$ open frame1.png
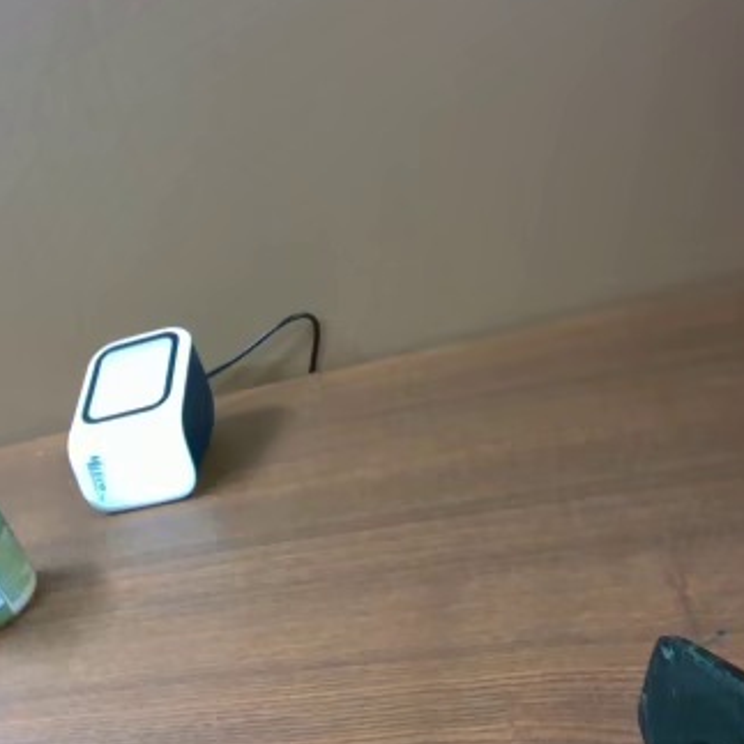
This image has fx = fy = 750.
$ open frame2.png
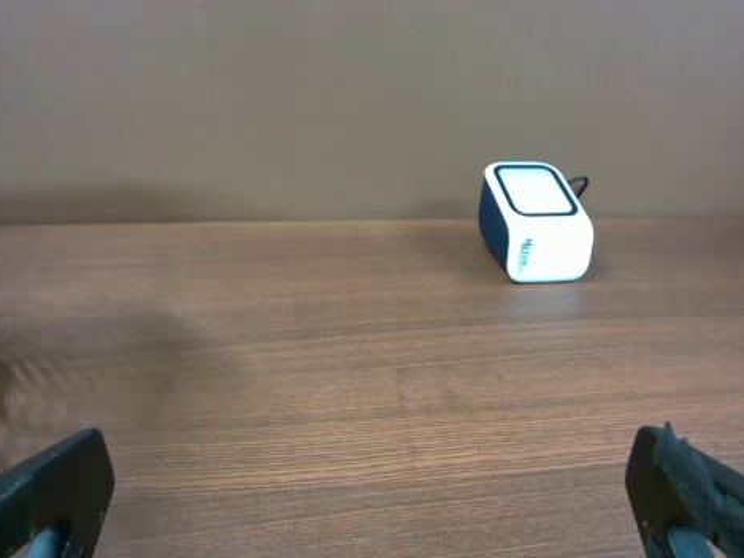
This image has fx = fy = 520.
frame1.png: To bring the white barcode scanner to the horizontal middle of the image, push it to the right.
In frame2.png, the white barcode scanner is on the right.
